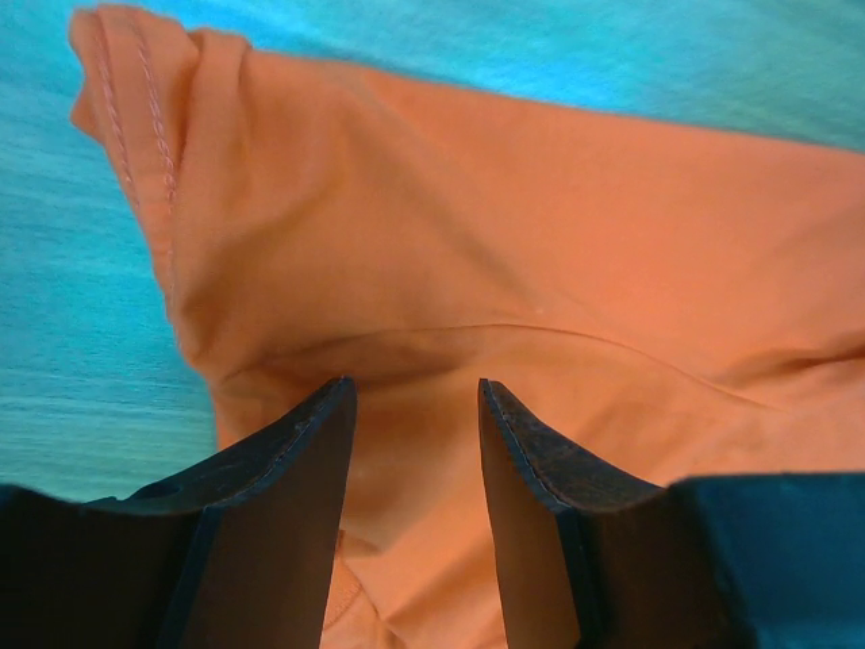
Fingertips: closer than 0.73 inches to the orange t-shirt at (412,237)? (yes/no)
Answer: no
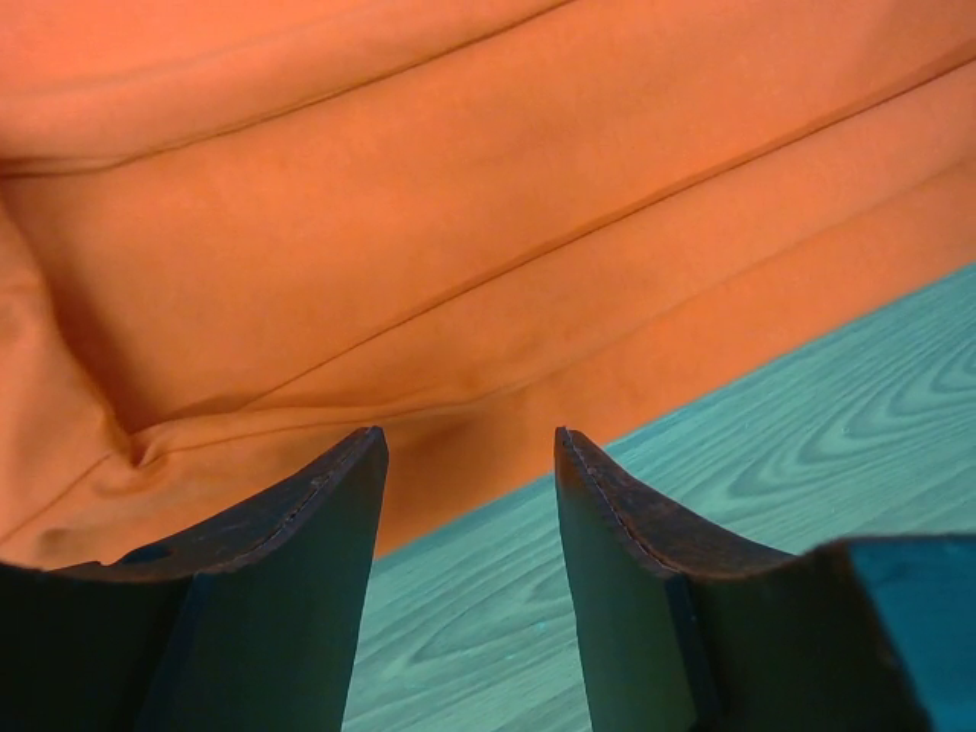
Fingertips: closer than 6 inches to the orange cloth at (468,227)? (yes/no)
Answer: yes
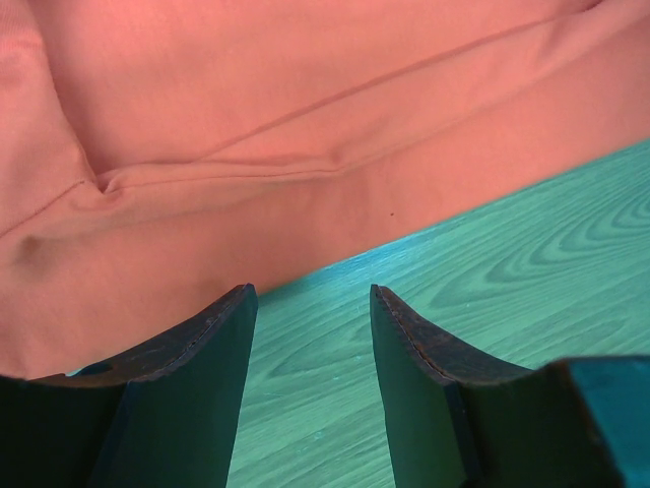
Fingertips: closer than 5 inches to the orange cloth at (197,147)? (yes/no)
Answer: yes
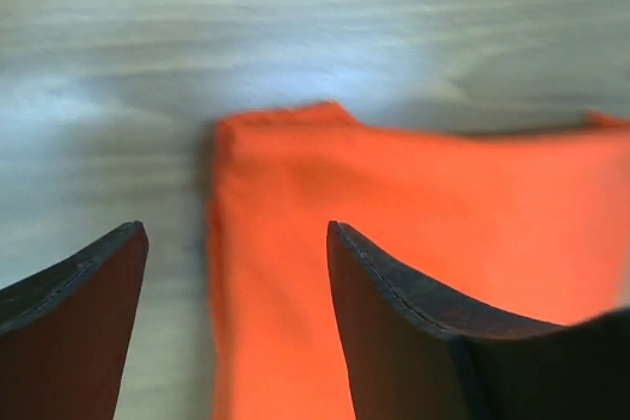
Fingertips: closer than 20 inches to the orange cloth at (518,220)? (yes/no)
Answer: yes
